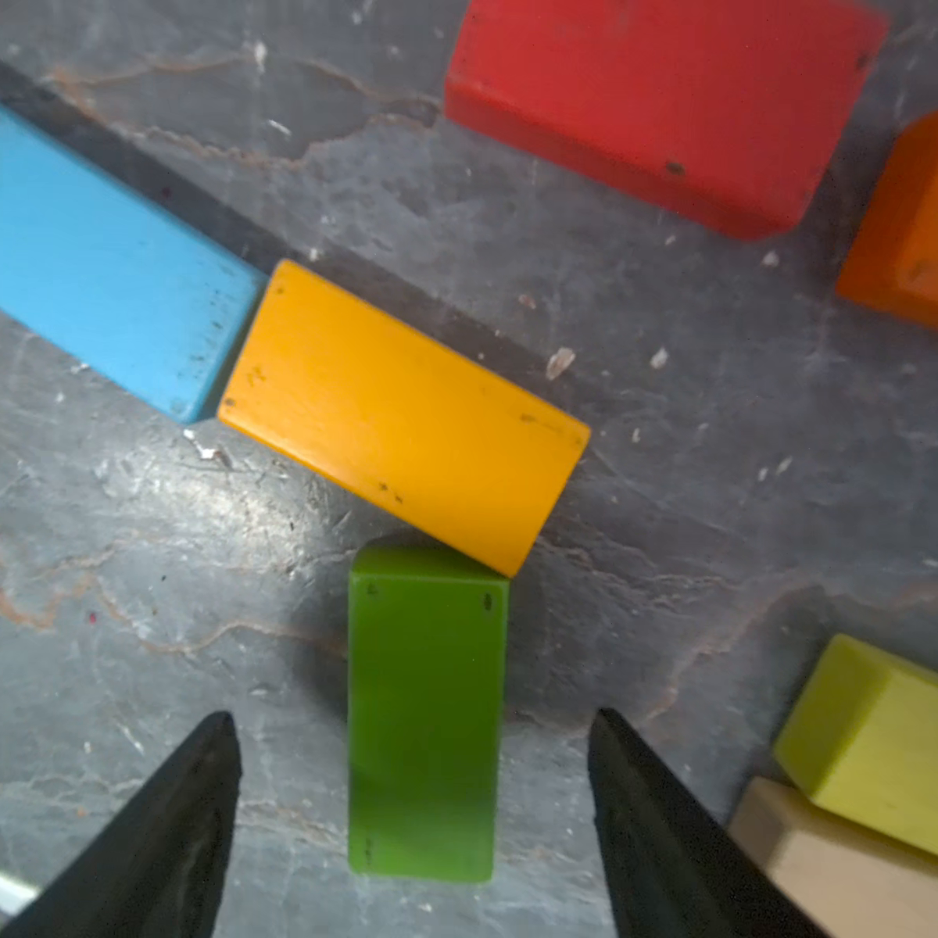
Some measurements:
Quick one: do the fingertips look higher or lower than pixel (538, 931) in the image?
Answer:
higher
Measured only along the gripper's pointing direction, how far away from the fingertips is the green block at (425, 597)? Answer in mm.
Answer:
11 mm
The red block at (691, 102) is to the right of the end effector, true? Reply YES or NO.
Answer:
YES
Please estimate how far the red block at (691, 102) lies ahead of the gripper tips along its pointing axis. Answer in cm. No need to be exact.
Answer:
3 cm
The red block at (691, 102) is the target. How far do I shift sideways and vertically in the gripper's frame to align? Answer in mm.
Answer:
43 mm to the right, 97 mm up
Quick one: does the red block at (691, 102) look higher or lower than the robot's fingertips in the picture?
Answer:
higher
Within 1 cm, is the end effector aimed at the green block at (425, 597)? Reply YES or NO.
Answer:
NO
